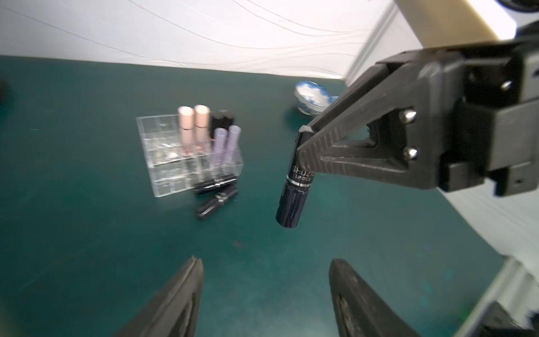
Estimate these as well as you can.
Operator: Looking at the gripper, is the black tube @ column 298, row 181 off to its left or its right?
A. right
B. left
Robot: A
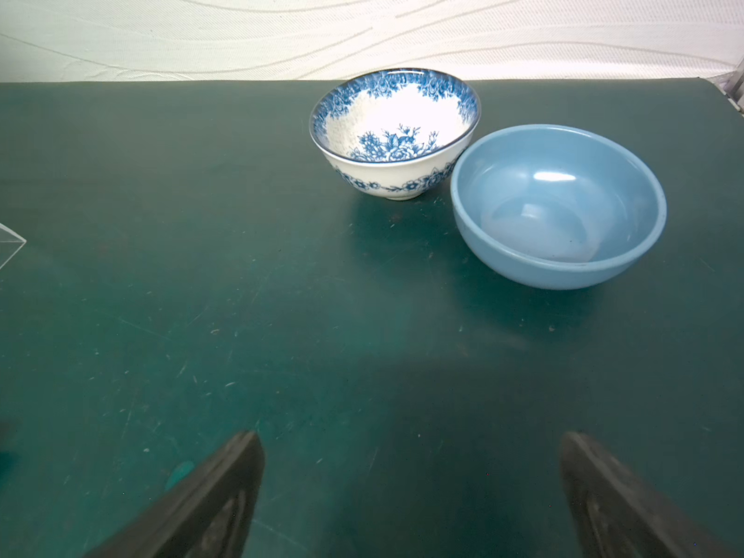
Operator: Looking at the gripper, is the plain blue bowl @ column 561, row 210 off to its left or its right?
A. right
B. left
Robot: A
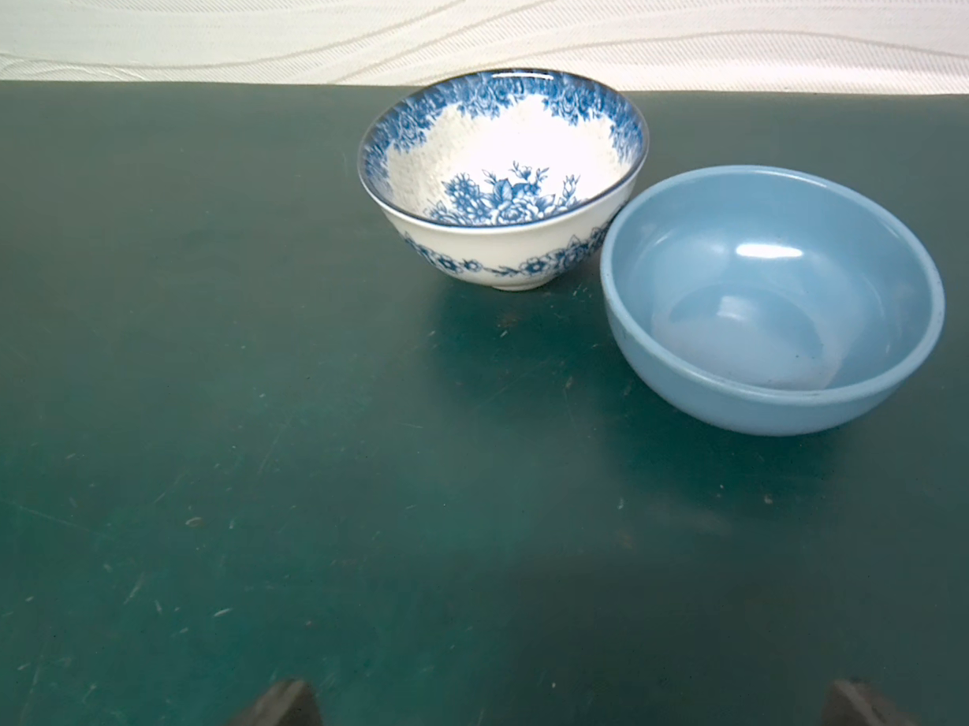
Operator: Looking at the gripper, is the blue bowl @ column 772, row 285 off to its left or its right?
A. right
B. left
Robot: A
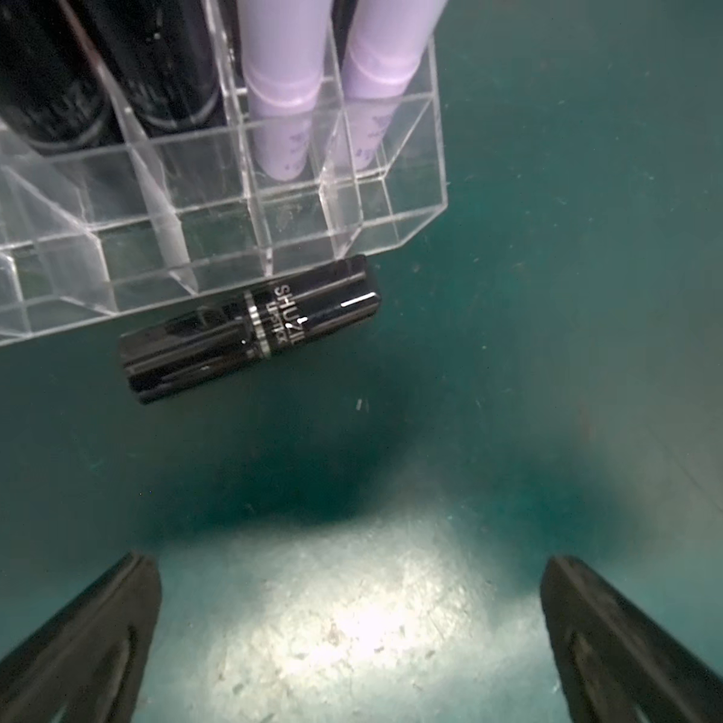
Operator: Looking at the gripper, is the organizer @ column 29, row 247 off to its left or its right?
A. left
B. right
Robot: A
